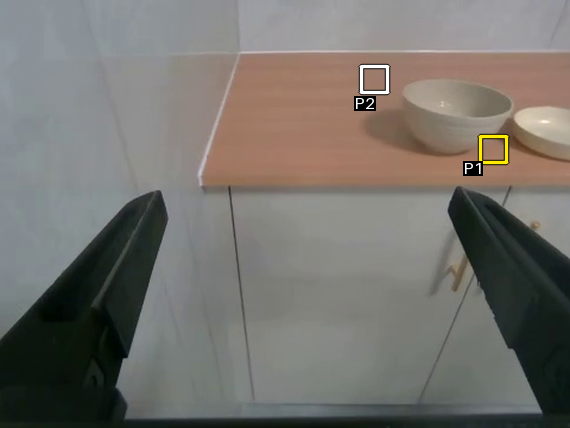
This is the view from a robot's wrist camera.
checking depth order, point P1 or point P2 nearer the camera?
Point P1.
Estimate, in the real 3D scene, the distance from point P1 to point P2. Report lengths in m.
Just about 0.319 m.
